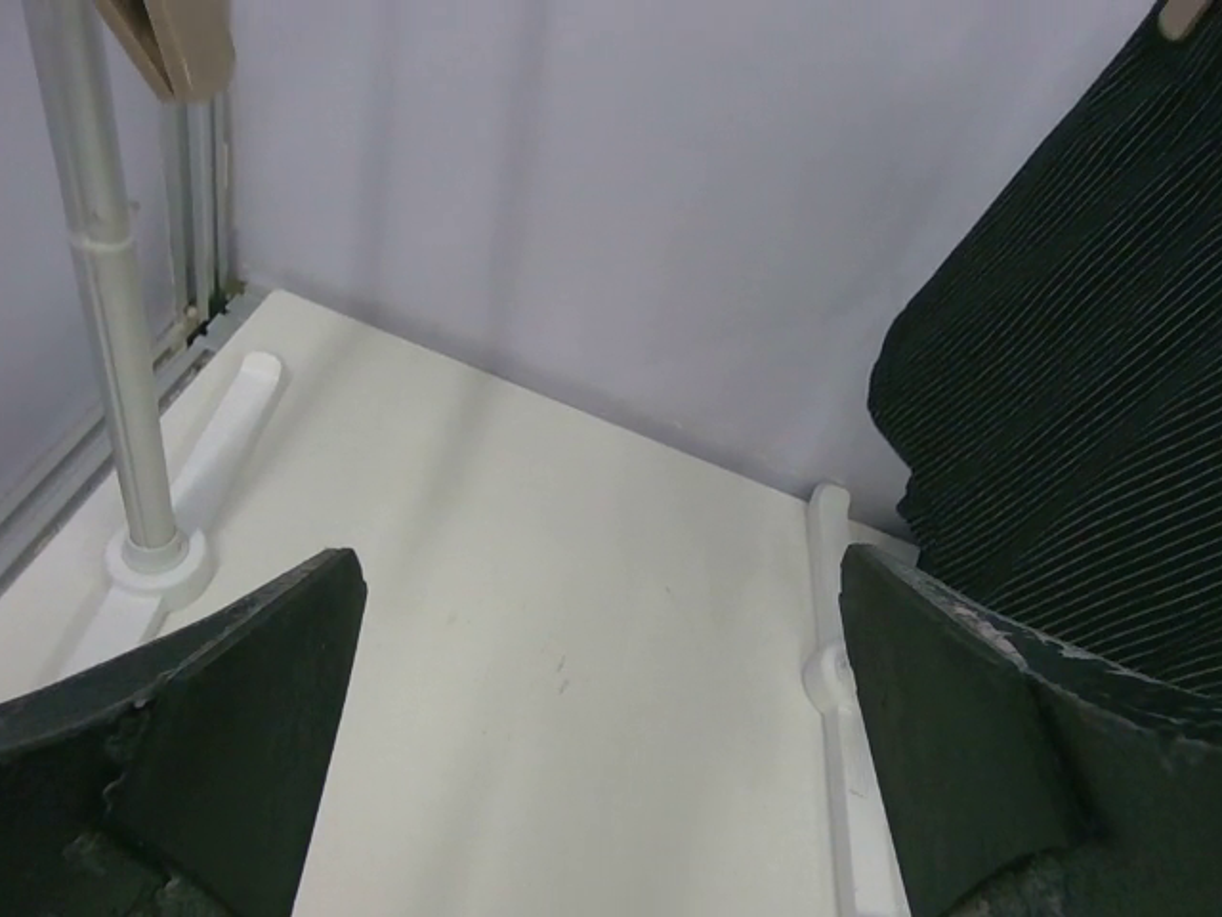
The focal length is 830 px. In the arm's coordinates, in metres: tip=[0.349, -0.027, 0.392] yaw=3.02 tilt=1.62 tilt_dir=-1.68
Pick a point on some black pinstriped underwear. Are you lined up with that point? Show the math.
Black pinstriped underwear: pixel (1165, 423)
Where the gripper would land, going straight down: below the picture
Error right in the picture ~ 0.257 m
Error up in the picture ~ 0.149 m
Picture right, in the arm's axes = (cos(yaw), sin(yaw)) = (cos(3.02), sin(3.02)) = (-0.993, 0.121)
Picture up, in the arm's axes = (-sin(yaw), cos(yaw)) = (-0.121, -0.993)
Move = error right * picture right + error up * picture up = 0.257 * (-0.993, 0.121) + 0.149 * (-0.121, -0.993) = (-0.273, -0.117) m
Target = tip + move = (0.349, -0.027) + (-0.273, -0.117) = (0.076, -0.144) m
Length of the move = sqrt((-0.273)**2 + (-0.117)**2) = 0.297 m
Lined up (within 0.02 m)? 0.297 >= 0.02, so no
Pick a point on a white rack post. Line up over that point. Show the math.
White rack post: pixel (105, 287)
Where the gripper would land, going straight down: below the picture
Error right in the picture ~ -0.170 m
Error up in the picture ~ 0.197 m
Picture right, in the arm's axes = (cos(yaw), sin(yaw)) = (cos(3.02), sin(3.02)) = (-0.993, 0.121)
Picture up, in the arm's axes = (-sin(yaw), cos(yaw)) = (-0.121, -0.993)
Move = error right * picture right + error up * picture up = -0.170 * (-0.993, 0.121) + 0.197 * (-0.121, -0.993) = (0.145, -0.216) m
Target = tip + move = (0.349, -0.027) + (0.145, -0.216) = (0.494, -0.243) m
Length of the move = sqrt(0.145**2 + (-0.216)**2) = 0.260 m
Lined up before moving (within 0.02 m)? 0.260 >= 0.02, so no
